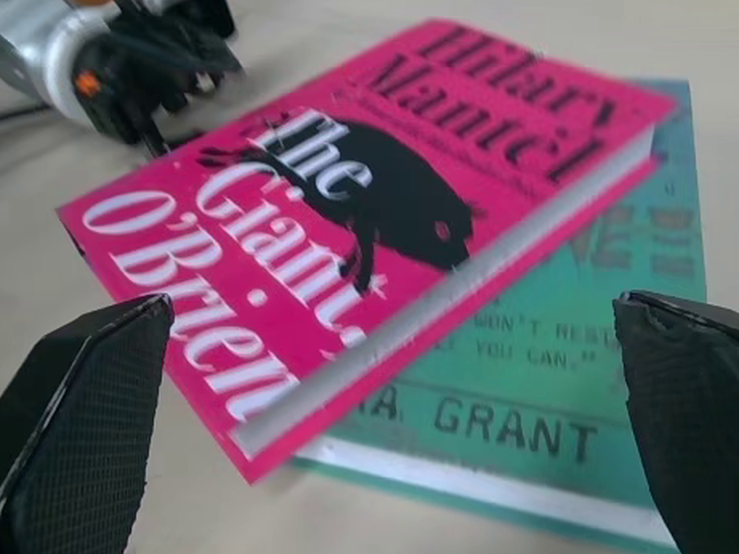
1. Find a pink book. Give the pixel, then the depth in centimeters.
(358, 213), 24.8 cm
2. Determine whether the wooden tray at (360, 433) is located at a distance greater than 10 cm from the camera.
This image doesn't seem to have a wooden tray in it.
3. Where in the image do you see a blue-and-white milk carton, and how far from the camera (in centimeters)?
I don't see a blue-and-white milk carton.
